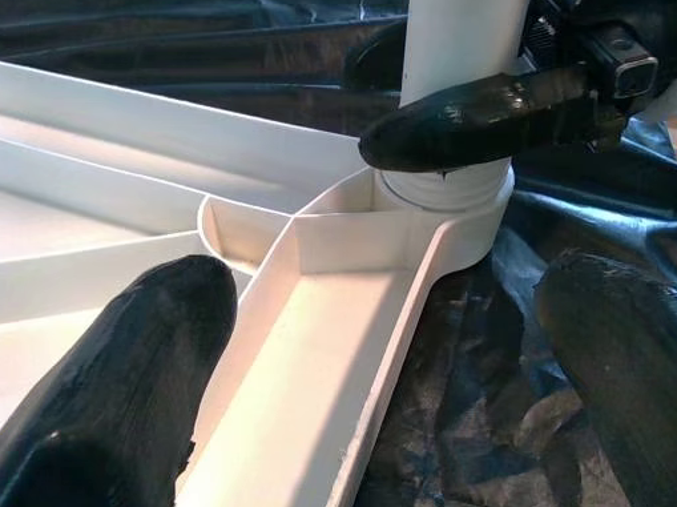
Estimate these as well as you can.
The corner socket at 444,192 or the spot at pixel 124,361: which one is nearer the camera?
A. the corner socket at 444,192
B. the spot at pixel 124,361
B.
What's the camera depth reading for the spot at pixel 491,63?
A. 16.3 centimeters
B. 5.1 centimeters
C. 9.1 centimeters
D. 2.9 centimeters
A.
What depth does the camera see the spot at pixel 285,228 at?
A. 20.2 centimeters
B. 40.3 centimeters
A.
